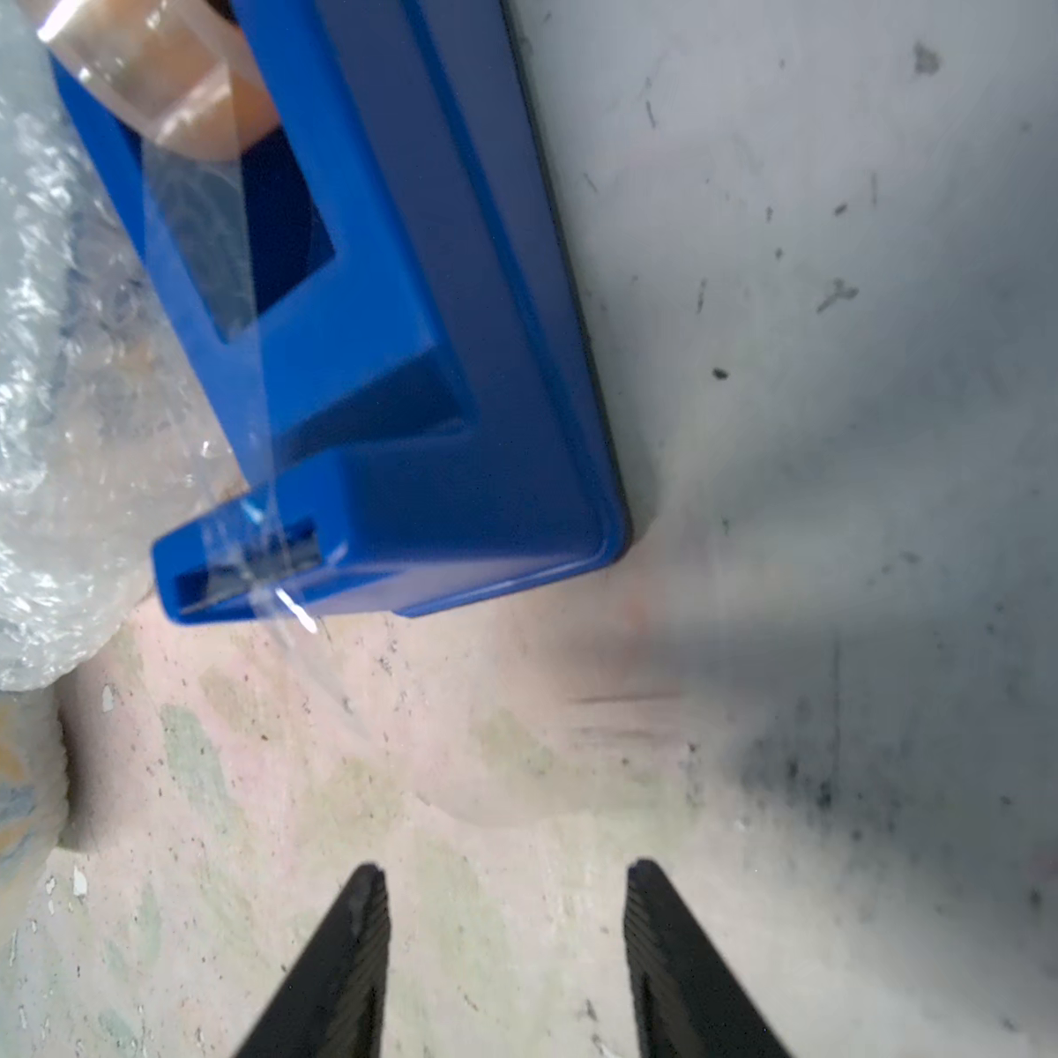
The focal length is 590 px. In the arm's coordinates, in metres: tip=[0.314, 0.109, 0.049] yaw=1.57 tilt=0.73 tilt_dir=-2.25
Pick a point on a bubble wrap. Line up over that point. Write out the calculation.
Bubble wrap: pixel (33, 431)
Spot straight below the gripper: (590, 789)
Error right in the image ≈ -0.104 m
Error up in the image ≈ 0.072 m
Image right, in the arm's axes = (cos(yaw), sin(yaw)) = (cos(1.57), sin(1.57)) = (0.001, 1.000)
Image up, in the arm's axes = (-sin(yaw), cos(yaw)) = (-1.000, 0.001)
Move = error right × image right + error up × image up = -0.104 × (0.001, 1.000) + 0.072 × (-1.000, 0.001) = (-0.072, -0.104) m
Goal = tip + move = (0.314, 0.109) + (-0.072, -0.104) = (0.242, 0.005) m
Length of the move = √((-0.072)² + (-0.104)²) = 0.126 m
Lined up before moving (within 0.02 m)? 0.126 ≥ 0.02, so no
